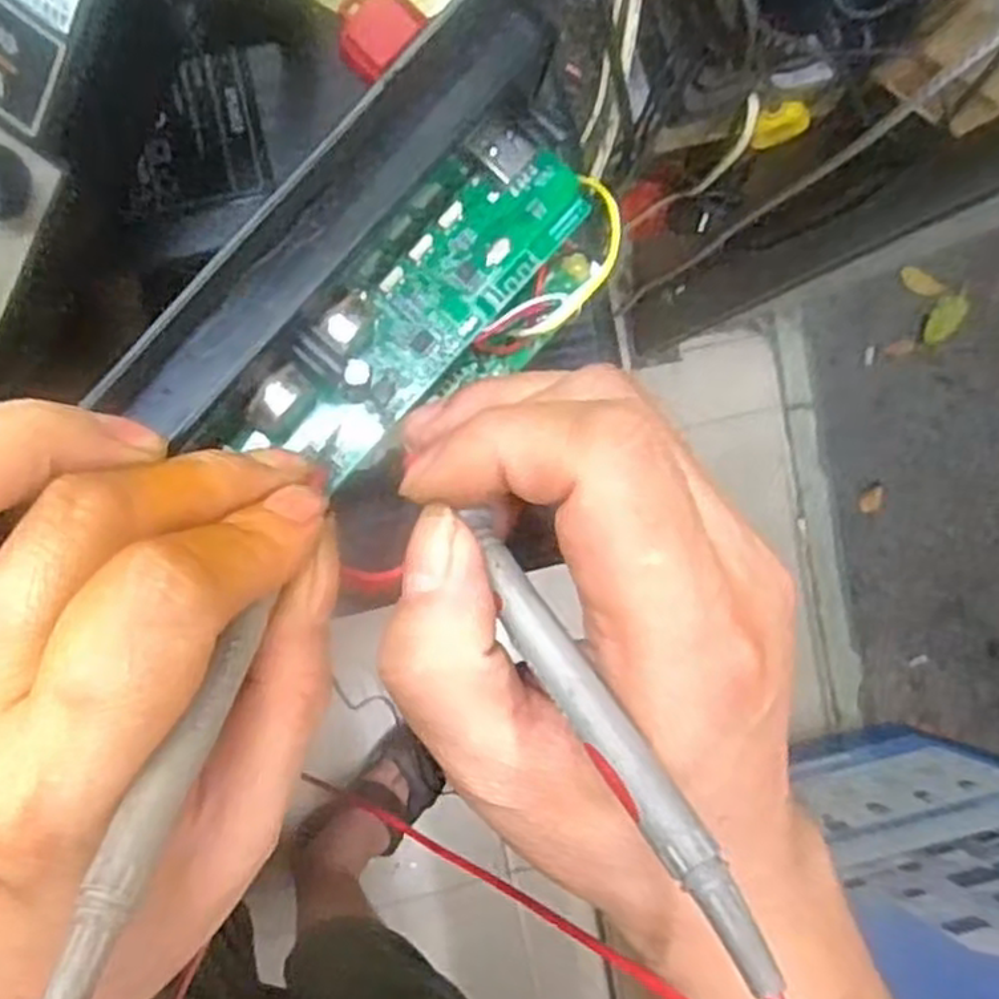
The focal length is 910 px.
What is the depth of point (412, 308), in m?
0.21
